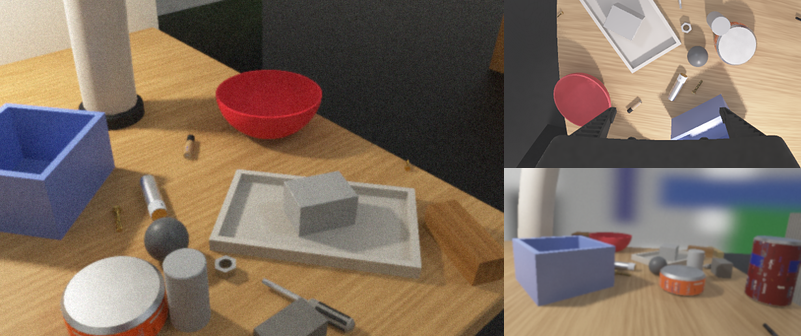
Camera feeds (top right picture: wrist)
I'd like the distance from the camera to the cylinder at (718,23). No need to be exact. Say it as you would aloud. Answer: fourteen inches
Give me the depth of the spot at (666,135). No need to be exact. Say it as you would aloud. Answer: twenty-two inches
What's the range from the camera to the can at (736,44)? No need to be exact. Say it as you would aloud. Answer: fifteen inches
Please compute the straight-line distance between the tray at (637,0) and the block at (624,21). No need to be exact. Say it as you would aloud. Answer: two inches
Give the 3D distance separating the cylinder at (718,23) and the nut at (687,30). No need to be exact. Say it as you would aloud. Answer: three inches
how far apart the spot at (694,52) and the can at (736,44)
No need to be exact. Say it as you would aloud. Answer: three inches
